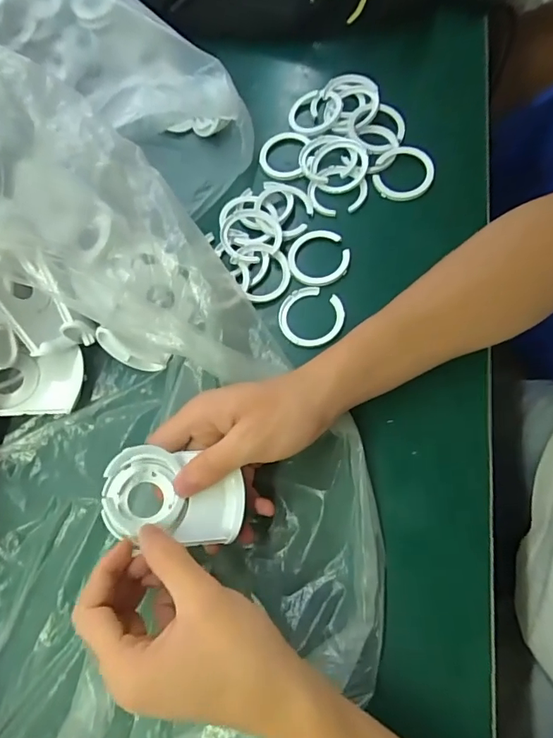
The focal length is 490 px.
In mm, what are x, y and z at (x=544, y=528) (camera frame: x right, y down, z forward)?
(249, 148, 461)

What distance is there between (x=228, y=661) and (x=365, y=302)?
10.54 inches

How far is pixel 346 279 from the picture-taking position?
1.328ft

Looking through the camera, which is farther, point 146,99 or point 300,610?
point 146,99

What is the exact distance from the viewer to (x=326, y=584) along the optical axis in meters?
0.323

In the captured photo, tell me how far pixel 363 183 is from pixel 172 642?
1.231 ft

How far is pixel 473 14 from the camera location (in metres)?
0.490

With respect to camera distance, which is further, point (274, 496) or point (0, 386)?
point (0, 386)

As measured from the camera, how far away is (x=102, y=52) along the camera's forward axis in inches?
19.52

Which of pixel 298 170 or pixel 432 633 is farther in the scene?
pixel 298 170

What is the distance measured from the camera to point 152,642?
247mm

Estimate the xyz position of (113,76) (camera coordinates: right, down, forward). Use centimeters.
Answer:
(-16.8, -30.1, 51.0)

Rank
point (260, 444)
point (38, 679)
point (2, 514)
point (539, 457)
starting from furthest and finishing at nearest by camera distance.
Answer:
1. point (539, 457)
2. point (2, 514)
3. point (38, 679)
4. point (260, 444)

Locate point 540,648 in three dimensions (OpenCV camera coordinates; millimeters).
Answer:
(228, 241, 427)

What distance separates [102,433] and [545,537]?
40.1 cm

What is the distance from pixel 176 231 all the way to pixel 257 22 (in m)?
0.290

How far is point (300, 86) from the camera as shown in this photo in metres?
0.498

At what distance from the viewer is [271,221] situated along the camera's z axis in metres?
0.418

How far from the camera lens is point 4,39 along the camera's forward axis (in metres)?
0.465

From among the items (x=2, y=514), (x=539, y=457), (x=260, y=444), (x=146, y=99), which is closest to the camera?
(x=260, y=444)

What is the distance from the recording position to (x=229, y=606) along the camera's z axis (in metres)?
0.257

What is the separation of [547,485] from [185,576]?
373mm

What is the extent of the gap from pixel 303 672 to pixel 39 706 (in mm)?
196
